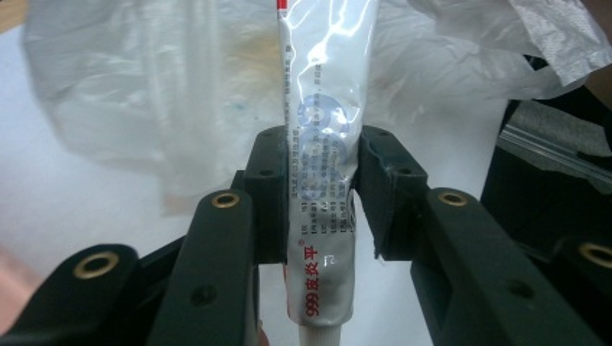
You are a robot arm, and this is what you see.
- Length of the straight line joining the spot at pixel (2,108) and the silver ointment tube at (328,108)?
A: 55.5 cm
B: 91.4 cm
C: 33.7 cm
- C
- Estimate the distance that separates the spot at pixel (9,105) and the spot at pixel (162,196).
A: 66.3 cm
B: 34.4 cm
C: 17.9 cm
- C
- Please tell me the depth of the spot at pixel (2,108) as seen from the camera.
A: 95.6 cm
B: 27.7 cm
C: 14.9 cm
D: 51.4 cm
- B
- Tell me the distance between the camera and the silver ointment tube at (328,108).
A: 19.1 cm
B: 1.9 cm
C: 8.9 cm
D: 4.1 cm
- C
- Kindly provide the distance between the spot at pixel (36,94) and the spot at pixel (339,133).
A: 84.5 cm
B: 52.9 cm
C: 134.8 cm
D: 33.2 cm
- D
